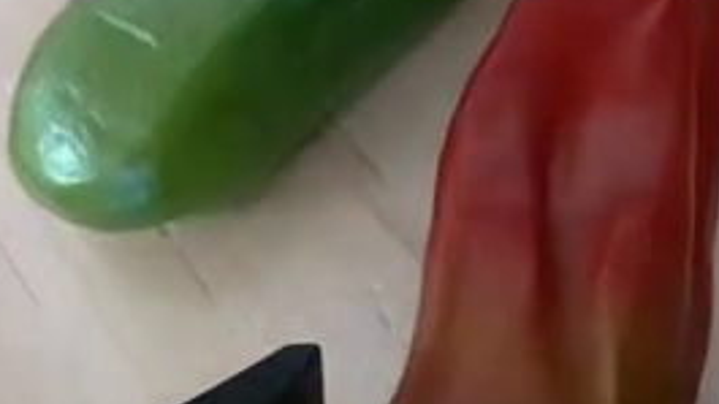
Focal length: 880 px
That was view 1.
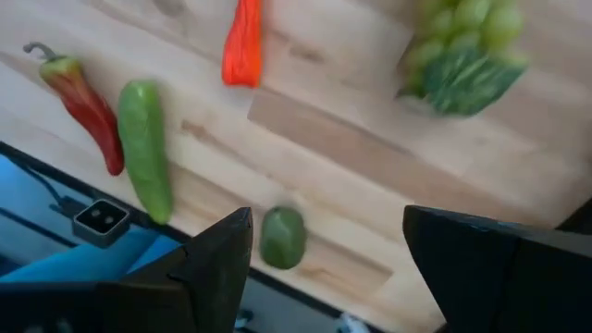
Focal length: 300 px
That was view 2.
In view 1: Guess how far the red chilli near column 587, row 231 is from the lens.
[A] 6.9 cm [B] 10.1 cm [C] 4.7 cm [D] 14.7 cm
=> [B]
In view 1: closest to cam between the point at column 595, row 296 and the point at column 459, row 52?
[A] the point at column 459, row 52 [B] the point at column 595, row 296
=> [B]
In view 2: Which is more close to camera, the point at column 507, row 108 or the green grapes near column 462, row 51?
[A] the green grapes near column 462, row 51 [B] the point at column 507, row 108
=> [A]
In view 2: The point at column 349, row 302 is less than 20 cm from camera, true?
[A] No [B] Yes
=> [A]
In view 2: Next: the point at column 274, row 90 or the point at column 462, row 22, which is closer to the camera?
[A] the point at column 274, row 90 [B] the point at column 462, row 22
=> [B]
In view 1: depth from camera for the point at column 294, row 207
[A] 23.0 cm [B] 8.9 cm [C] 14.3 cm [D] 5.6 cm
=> [C]
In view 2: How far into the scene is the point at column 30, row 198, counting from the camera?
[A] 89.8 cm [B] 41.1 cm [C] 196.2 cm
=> [B]
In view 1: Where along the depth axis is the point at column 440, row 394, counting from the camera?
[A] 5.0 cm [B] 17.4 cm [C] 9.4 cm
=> [C]
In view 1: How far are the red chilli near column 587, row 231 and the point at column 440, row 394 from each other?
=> 2.6 cm
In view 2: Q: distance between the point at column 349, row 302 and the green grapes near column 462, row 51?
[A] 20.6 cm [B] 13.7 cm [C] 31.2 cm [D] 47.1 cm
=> [C]
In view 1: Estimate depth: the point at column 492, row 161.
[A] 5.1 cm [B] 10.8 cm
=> [B]
